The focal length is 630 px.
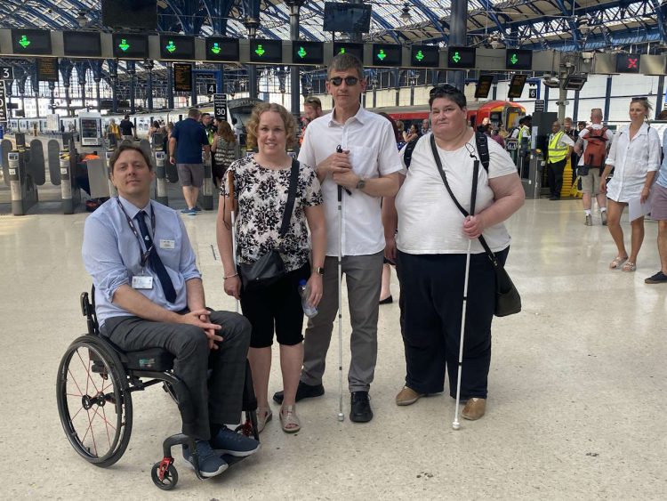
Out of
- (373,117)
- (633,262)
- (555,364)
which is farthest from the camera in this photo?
(633,262)

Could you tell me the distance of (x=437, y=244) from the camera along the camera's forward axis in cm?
316

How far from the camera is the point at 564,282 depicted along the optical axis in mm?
6129

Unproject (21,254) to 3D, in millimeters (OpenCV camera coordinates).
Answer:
(-3578, 51, 7254)

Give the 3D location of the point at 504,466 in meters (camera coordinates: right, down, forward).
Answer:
(0.77, 0.97, 2.83)

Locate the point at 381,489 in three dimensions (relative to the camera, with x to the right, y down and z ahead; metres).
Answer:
(0.20, 1.00, 2.65)

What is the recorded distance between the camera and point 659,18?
30109 millimetres

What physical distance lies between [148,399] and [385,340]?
172cm

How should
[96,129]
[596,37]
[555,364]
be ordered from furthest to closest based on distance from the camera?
1. [596,37]
2. [96,129]
3. [555,364]

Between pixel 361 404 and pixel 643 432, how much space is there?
141cm

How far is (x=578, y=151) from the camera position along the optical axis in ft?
34.8

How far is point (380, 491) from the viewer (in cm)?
263

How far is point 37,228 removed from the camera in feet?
29.8

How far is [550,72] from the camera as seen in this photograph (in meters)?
18.6

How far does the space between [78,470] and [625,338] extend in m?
3.70

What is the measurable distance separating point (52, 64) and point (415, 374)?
21.5m

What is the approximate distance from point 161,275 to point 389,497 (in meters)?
1.38

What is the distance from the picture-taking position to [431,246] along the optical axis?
3.16m

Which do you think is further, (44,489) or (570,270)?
(570,270)

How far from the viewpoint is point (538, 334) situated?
465cm

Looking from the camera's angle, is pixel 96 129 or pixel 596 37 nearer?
pixel 96 129

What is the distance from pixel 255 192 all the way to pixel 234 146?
8132mm

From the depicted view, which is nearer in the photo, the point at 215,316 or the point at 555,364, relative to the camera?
the point at 215,316
